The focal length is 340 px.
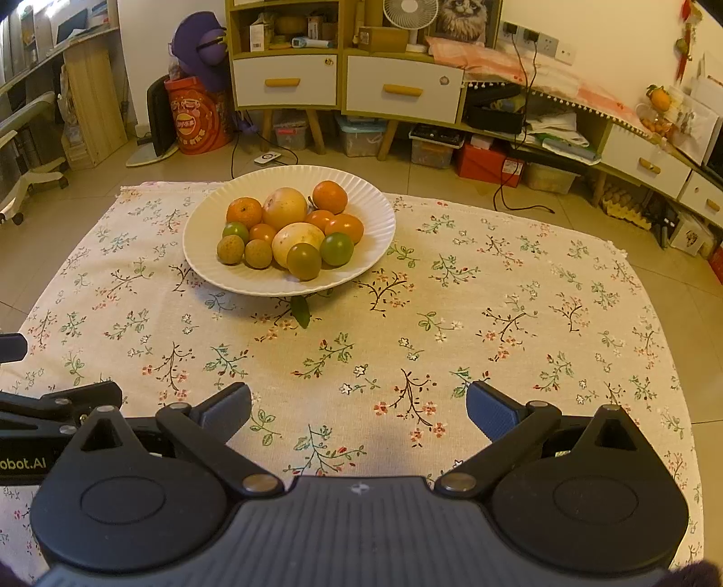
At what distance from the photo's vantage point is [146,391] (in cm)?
23.0

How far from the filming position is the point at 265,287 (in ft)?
0.85

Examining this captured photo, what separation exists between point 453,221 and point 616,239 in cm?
101.0

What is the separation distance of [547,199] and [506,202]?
21.0cm

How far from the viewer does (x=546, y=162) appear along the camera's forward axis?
95.4cm

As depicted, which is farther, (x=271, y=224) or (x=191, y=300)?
(x=271, y=224)

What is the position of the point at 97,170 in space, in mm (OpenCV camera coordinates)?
(-1279, -672, 1172)

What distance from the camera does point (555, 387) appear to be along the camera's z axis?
24.3cm

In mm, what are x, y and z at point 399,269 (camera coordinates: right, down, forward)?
(39, -36, 322)

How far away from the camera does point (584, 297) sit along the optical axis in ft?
1.03

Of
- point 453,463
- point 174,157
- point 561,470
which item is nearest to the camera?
point 561,470

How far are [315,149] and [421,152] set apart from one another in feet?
1.26

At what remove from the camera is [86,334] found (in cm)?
25.6

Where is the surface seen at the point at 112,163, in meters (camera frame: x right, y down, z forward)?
(-1.205, -0.701, 1.202)

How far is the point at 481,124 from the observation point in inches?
35.80

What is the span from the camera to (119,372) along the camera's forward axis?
23.7 centimetres

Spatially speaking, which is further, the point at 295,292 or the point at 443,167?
the point at 443,167

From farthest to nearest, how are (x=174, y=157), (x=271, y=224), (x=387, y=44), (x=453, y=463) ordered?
(x=174, y=157)
(x=387, y=44)
(x=271, y=224)
(x=453, y=463)

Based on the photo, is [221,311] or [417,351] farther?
[221,311]

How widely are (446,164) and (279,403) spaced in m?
1.10

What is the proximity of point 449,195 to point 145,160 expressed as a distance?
1258 millimetres

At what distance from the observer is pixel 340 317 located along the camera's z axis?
0.28m

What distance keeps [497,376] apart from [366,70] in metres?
0.98
